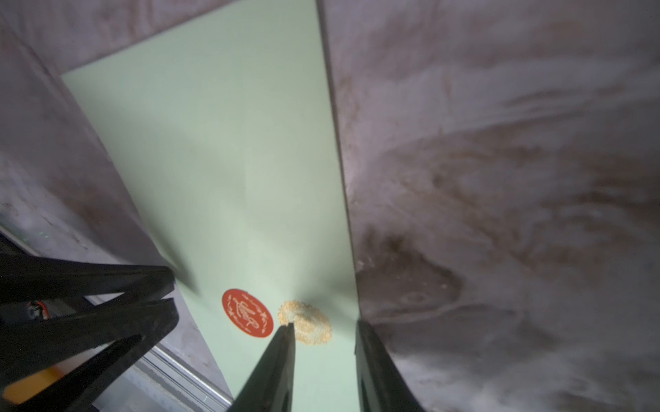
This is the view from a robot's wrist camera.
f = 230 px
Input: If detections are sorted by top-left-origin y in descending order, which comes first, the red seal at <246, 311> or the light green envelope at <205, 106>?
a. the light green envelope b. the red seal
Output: b
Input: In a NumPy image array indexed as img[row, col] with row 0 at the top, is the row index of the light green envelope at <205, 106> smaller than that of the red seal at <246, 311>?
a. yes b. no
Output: a
